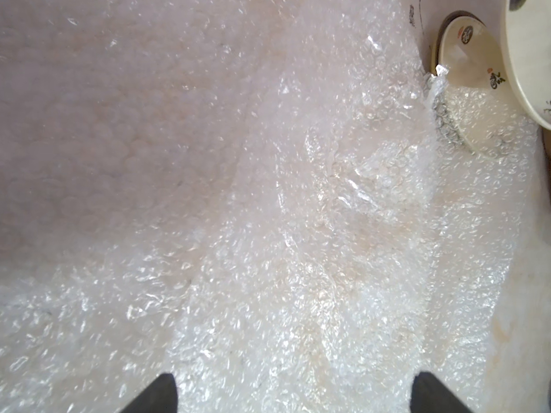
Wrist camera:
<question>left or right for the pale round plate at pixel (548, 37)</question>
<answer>right</answer>
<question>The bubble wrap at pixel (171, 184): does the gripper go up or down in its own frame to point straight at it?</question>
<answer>up</answer>
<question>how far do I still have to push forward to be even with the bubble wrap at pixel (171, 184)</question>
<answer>104 mm</answer>
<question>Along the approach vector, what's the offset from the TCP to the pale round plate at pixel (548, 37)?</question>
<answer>273 mm</answer>
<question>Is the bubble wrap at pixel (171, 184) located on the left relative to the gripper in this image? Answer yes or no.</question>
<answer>yes</answer>
